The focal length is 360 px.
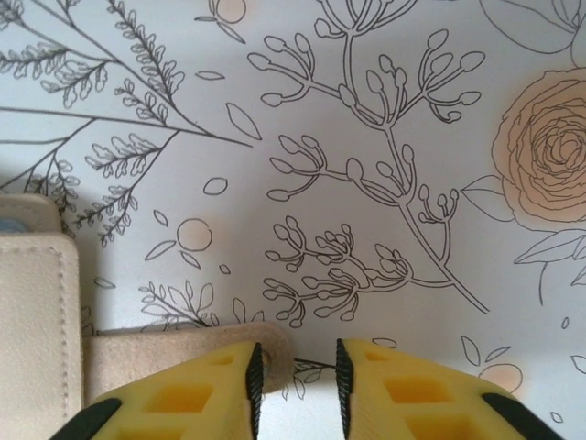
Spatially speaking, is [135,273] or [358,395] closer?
[358,395]

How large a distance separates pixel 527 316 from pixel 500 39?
0.236ft

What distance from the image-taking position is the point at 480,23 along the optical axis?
0.083 metres

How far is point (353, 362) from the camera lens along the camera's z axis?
76 millimetres

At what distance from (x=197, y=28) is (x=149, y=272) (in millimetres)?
61

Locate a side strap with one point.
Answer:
(183, 353)

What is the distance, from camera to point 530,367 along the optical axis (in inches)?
3.94

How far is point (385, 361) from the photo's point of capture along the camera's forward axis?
0.248 feet

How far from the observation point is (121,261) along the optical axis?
93 millimetres

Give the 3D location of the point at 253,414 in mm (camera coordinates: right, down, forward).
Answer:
(-10, 46, 83)

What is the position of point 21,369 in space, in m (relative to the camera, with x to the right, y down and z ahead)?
(-0.069, 0.038, 0.089)

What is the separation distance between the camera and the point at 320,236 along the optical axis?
92 millimetres

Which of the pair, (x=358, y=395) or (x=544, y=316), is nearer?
(x=358, y=395)

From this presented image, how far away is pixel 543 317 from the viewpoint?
0.097m

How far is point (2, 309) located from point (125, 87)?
61 mm

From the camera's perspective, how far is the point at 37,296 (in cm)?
8.6

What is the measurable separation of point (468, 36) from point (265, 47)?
4.8cm
